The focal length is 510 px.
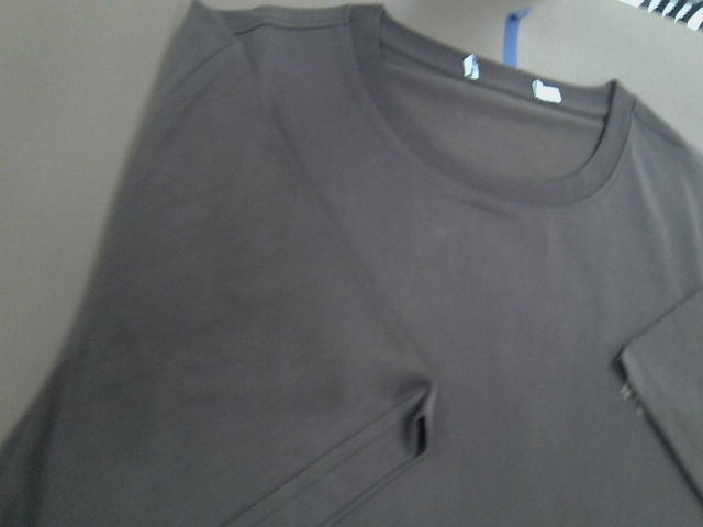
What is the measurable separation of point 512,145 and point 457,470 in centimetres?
19.0

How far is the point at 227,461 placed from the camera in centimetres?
21.0

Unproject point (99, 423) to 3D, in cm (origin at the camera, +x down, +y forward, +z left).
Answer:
(6.3, 20.3, 10.1)

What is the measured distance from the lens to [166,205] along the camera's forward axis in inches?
9.33

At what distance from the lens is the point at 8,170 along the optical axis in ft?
0.726

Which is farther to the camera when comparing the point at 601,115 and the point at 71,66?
the point at 601,115

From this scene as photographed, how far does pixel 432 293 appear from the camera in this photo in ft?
0.865

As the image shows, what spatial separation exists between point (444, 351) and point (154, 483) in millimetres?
142

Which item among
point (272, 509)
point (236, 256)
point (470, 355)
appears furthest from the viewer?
point (470, 355)

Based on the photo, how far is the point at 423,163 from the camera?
0.287 metres

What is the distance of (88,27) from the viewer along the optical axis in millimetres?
251

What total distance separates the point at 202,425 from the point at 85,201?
0.112m

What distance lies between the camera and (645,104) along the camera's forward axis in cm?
35.5

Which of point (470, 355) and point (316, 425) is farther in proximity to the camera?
point (470, 355)

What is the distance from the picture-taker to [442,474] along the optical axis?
236mm

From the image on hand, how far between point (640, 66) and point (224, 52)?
0.966 feet

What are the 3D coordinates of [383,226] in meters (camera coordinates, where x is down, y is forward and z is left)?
(-0.021, 0.267, -0.017)

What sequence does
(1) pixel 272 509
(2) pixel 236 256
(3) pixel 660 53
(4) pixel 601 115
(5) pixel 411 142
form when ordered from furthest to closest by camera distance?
(3) pixel 660 53, (4) pixel 601 115, (5) pixel 411 142, (2) pixel 236 256, (1) pixel 272 509

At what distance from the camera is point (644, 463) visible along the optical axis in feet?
0.885

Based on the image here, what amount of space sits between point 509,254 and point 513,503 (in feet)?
0.419

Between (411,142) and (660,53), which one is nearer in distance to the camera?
(411,142)

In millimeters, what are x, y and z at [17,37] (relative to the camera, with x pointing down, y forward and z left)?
(-108, 240, 158)

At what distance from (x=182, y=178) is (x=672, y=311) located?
0.949 feet
